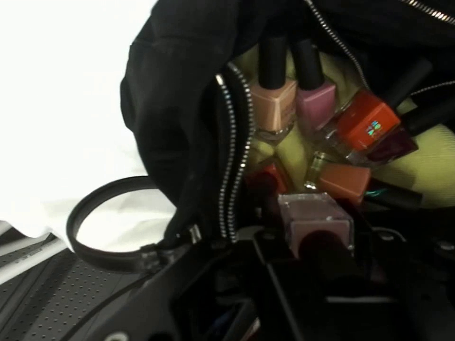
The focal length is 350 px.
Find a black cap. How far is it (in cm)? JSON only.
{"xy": [306, 59], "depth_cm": 21.3}
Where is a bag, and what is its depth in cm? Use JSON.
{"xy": [186, 108], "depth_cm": 14.2}
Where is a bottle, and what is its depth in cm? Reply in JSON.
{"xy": [273, 88], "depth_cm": 21.9}
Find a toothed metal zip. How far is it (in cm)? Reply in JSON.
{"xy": [218, 76], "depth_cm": 13.7}
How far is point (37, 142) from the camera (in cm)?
32.7
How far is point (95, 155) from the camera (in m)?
0.33
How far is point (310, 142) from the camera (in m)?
0.26
